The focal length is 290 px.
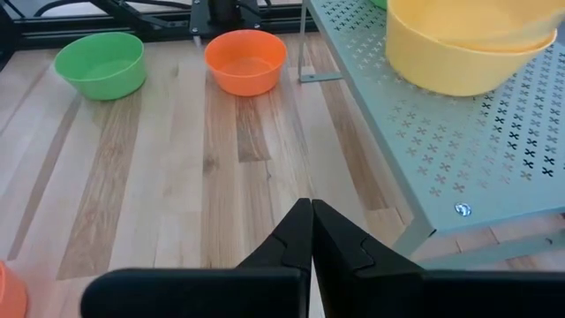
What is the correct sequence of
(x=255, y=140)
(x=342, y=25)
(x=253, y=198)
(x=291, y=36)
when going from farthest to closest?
1. (x=291, y=36)
2. (x=255, y=140)
3. (x=253, y=198)
4. (x=342, y=25)

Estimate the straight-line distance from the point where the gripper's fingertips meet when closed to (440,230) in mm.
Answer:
92

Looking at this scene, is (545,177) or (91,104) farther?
(91,104)

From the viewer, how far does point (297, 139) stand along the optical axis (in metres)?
0.38

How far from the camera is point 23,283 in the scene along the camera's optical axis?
0.864ft

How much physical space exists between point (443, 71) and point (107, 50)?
0.48 meters

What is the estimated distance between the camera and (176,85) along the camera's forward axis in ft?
1.45

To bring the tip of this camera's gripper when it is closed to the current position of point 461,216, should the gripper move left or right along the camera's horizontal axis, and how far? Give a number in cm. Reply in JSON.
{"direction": "right", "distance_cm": 9.0}

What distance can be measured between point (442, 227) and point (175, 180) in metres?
0.28

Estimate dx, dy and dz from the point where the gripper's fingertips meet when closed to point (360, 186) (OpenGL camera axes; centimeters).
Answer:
(7.7, -1.2, -22.6)

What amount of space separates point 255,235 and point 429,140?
0.19m

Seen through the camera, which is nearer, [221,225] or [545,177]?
[545,177]

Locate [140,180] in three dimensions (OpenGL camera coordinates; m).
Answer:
(-0.170, -0.023, -0.336)

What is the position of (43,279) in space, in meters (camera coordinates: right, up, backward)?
(-0.228, -0.112, -0.268)

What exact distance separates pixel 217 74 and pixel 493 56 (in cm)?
31.6

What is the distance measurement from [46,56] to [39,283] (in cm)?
40.1

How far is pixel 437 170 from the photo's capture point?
0.599 feet

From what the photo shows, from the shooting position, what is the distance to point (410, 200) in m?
0.17

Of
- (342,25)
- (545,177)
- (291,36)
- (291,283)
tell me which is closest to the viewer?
(291,283)

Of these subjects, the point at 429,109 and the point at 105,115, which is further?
the point at 105,115

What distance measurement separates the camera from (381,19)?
0.30 m

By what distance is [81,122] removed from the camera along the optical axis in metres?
0.39

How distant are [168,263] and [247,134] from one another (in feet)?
0.60

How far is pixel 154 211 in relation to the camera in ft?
1.03

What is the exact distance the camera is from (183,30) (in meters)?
0.51

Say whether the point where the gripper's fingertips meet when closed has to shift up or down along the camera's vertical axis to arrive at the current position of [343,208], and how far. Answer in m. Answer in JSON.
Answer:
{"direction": "down", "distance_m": 0.035}

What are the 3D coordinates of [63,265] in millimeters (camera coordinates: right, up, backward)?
(-217, -102, -276)
